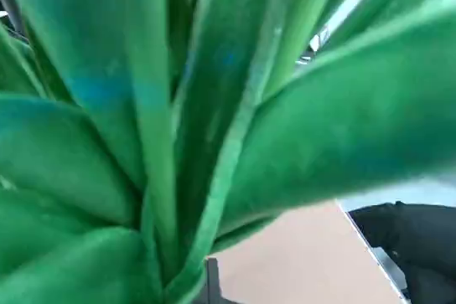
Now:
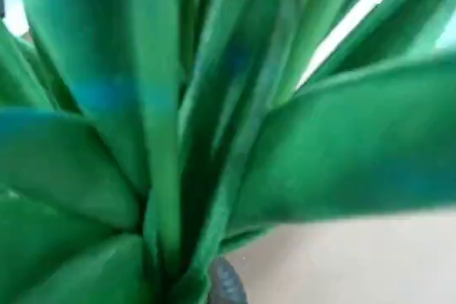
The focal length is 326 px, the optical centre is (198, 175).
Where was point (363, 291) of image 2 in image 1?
out of view
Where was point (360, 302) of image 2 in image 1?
out of view
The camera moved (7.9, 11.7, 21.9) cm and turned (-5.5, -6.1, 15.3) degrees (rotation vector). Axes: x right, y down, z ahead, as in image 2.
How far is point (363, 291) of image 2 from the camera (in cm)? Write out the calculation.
In image 1: out of view, so can't triangulate
Estimated depth: about 37.9 cm
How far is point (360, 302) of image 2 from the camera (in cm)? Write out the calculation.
In image 1: out of view, so can't triangulate
Estimated depth: about 37.6 cm
